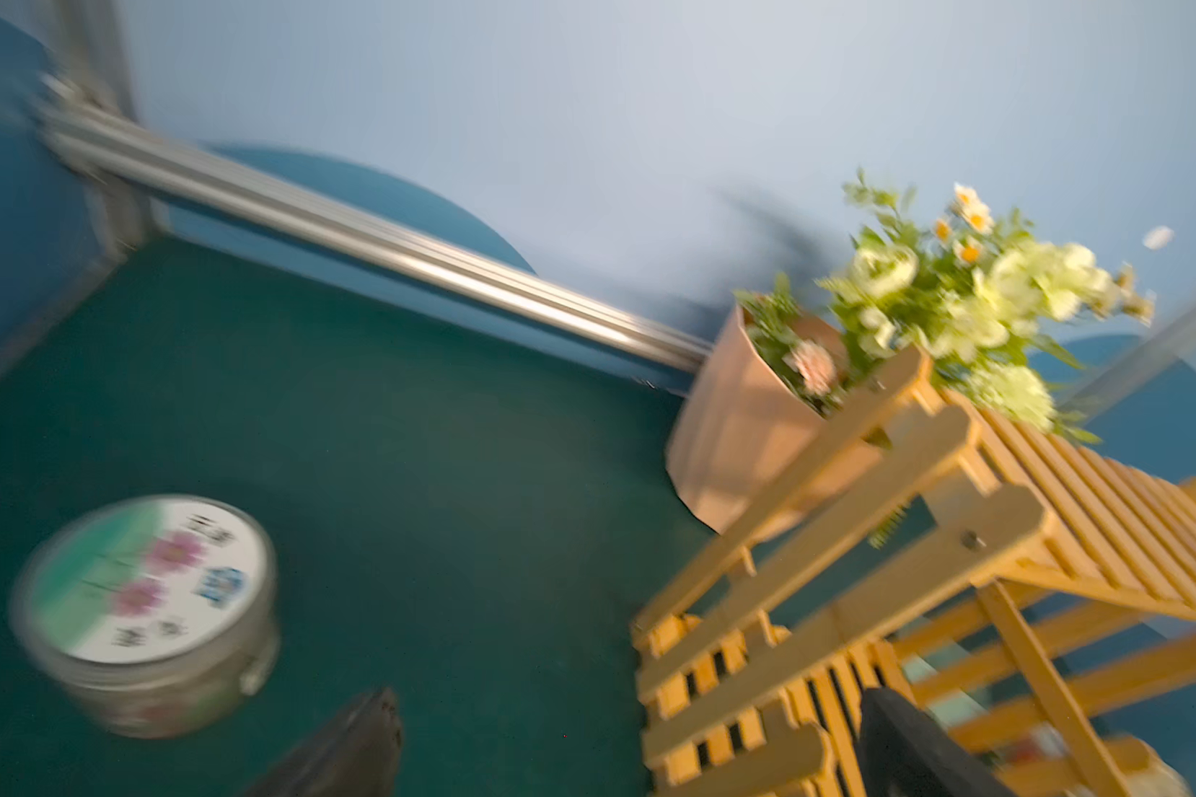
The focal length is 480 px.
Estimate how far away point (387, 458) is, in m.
0.38
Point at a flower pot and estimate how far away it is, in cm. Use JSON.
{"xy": [744, 427], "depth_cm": 39.4}
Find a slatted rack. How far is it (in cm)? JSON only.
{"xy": [1052, 520], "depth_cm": 15.6}
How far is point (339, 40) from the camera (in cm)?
36.3
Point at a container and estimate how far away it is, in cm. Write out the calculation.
Pixel: (143, 598)
Endpoints: (101, 509), (212, 720)
Span in the image = √((212 − 101)² + (720 − 509)²) = 238 px
Real span ≈ 10.7 cm
Distance = focal length × real span / span in the image = 480 × 10.7 / 238 = 21.6 cm
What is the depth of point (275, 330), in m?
0.41
